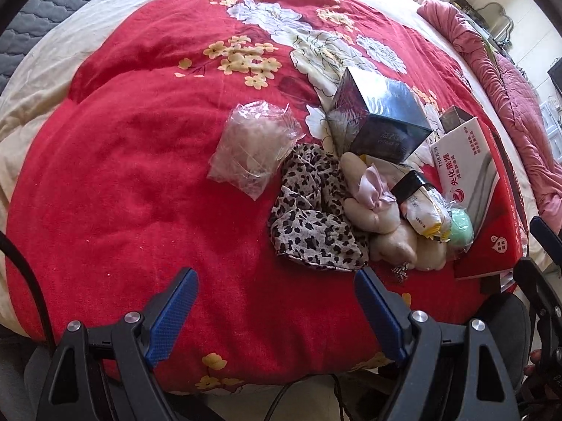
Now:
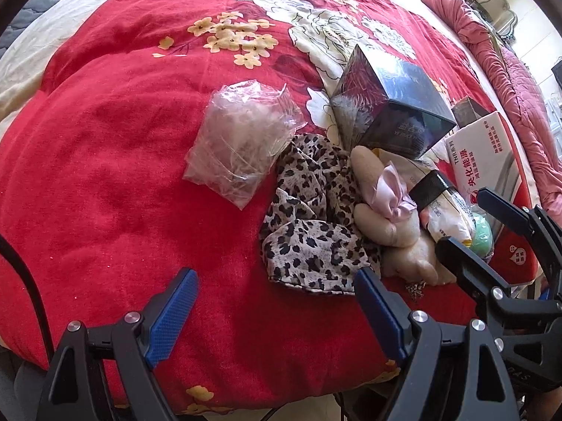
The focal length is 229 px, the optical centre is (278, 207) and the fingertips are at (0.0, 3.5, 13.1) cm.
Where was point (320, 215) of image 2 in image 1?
[316, 206]
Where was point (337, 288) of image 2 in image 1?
[330, 263]
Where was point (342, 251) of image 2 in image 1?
[334, 234]
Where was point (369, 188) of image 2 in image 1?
[355, 185]
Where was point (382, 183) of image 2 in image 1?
[365, 180]
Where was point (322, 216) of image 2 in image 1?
[318, 207]
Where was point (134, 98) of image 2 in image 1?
[163, 111]
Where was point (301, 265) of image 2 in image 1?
[301, 242]
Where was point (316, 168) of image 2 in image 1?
[312, 170]
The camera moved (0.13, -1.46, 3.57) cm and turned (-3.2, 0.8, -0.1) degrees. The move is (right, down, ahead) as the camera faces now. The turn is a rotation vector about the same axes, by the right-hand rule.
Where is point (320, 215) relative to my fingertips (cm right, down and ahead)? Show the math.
Same point in image 1: (316, 206)
Lens distortion: small
With the camera's turn undone = (316, 206) rotated by (3.2, -0.8, 0.1) degrees = (313, 193)
Shift in y = 193 − 215 = -22 px
Pixels from centre = 193 − 207 = -14 px
Depth = (focal length × move down − pixels from centre × move ahead) / shift = (229 × (-1.46) − (-14) × 3.57) / (-22) = (-334.34 − (-49.98)) / (-22) = -284.36 / (-22) = 12.9 cm
Right of the camera = (x − centre x) × depth / focal length = (320 − 278) × 12.9 / 229 = 2.4 cm
Down from the camera = (y − centre y) × depth / focal length = (215 − 207) × 12.9 / 229 = 0.5 cm
Offset = (right, down, depth) − fingertips = (2.4, 0.5, 12.9) − (0.0, 3.5, 13.1) = (2.4, -3.0, -0.2) cm
Between the fingers? no
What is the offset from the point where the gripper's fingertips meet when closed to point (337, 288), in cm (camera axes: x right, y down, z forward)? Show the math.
Same point in image 1: (330, 263)
Lens distortion: too large to triangulate
Estimated depth ≈ 11.8 cm
Right of the camera ≈ 3.3 cm
Down from the camera ≈ 4.4 cm
Offset = (right, down, depth) − fingertips = (3.3, 4.4, 11.8) − (0.0, 3.5, 13.1) = (3.3, 0.9, -1.3) cm
Between the fingers? maybe
